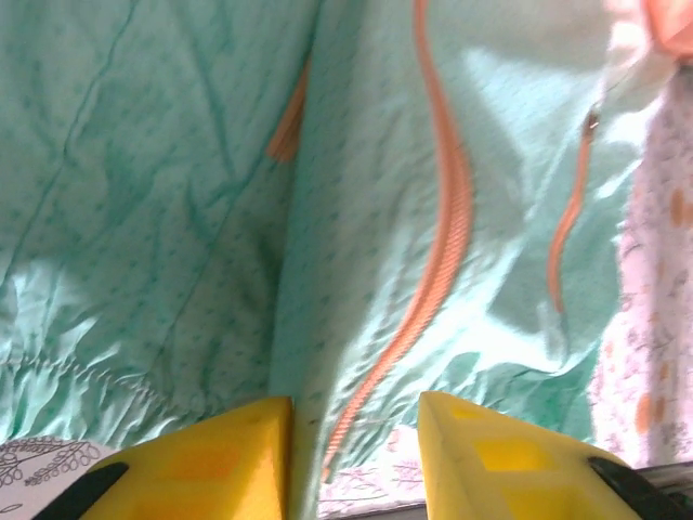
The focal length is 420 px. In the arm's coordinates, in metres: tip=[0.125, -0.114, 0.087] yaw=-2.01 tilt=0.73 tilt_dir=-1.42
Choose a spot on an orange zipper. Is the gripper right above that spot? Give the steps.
Orange zipper: at (444, 228)
Spot straight below the gripper: (330, 399)
Gap right in the image: about 0.048 m
Gap up in the image: about 0.041 m
Image right, in the arm's axes = (cos(yaw), sin(yaw)) = (cos(-2.01), sin(-2.01)) = (-0.425, -0.905)
Image up, in the arm's axes = (-sin(yaw), cos(yaw)) = (0.905, -0.425)
Move = gap right * image right + gap up * image up = 0.048 * (-0.425, -0.905) + 0.041 * (0.905, -0.425) = (0.017, -0.061) m
Goal = tip + move = (0.125, -0.114) + (0.017, -0.061) = (0.142, -0.175) m
Distance to move = sqrt(0.017^2 + (-0.061)^2) = 0.063 m
Lined up (within 0.02 m)? 0.063 >= 0.02, so no
